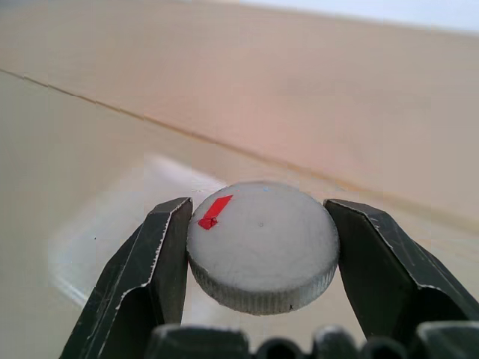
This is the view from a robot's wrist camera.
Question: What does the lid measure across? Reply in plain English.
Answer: The span of the lid from edge to edge is 1.7 inches.

